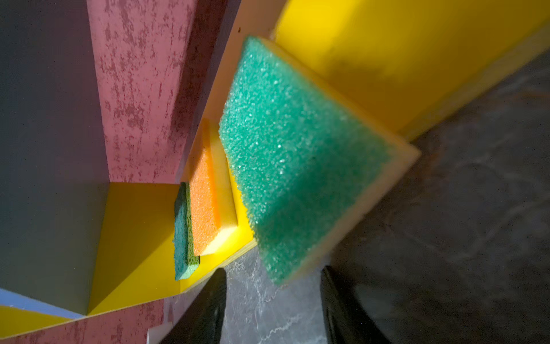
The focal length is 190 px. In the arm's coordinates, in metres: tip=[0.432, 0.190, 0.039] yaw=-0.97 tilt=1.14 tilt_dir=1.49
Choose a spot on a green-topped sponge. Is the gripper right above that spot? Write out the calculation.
Green-topped sponge: at (297, 154)
Spot straight below the gripper: (308, 267)
Offset right in the picture ~ 0.026 m (as if seen from straight overhead; perspective puts the point's pixel left of the landing spot)
Offset up in the picture ~ 0.052 m
Picture right, in the arm's axes = (cos(yaw), sin(yaw)) = (cos(-0.97), sin(-0.97)) = (0.565, -0.825)
Picture up, in the arm's axes = (-sin(yaw), cos(yaw)) = (0.825, 0.565)
Move = offset right * picture right + offset up * picture up = 0.026 * (0.565, -0.825) + 0.052 * (0.825, 0.565) = (0.058, 0.008) m
New position = tip + move = (0.432, 0.190) + (0.058, 0.008) = (0.490, 0.198) m
Distance to move = sqrt(0.058**2 + 0.008**2) = 0.059 m
Lined up (within 0.02 m)? 0.059 >= 0.02, so no
